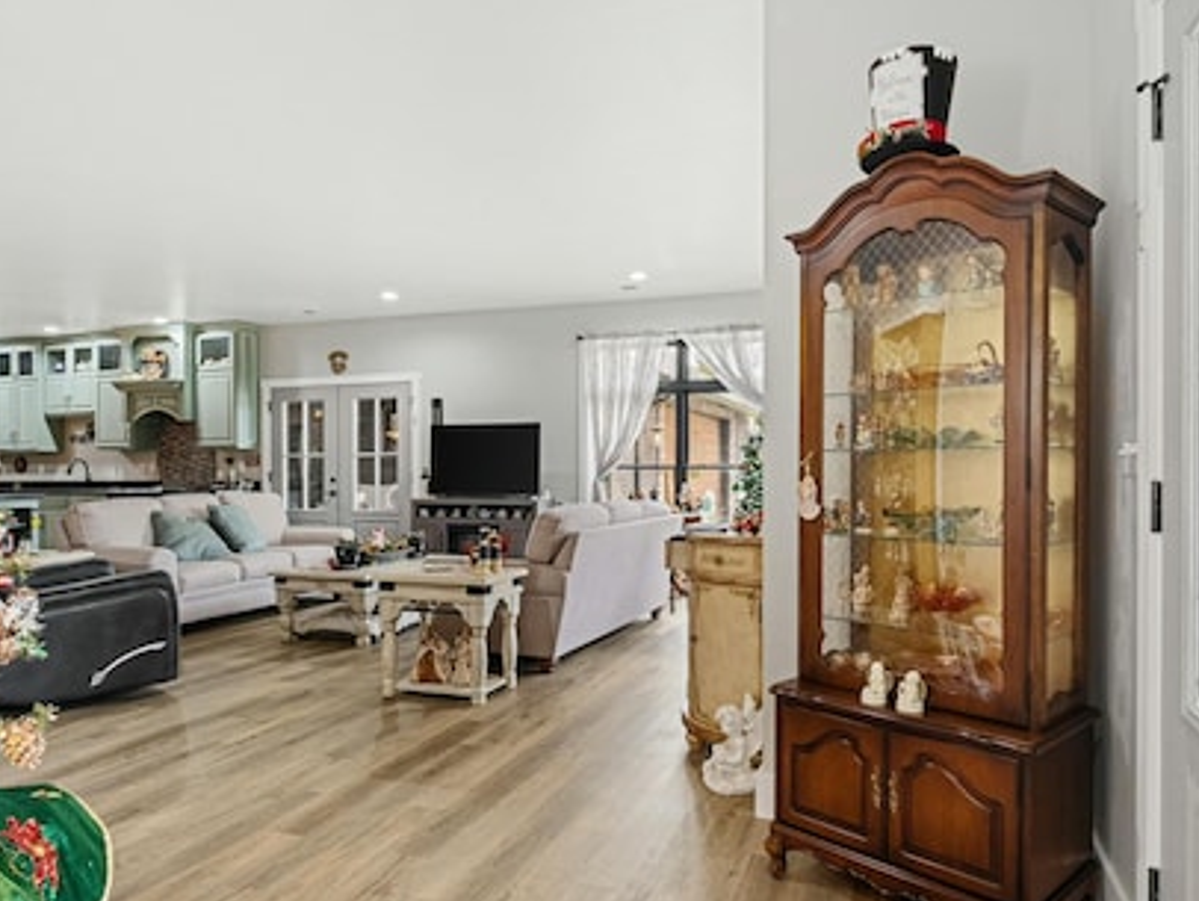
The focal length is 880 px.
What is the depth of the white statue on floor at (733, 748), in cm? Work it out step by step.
Edge pixels: (749, 694), (726, 797)
Actual size ≈ 38.2 cm
Size in pixels = √((749 - 726)² + (797 - 694)²) = 106 px
Depth = focal length × actual size / size in pixels = 880 × 38.2 / 106 = 317.1 cm
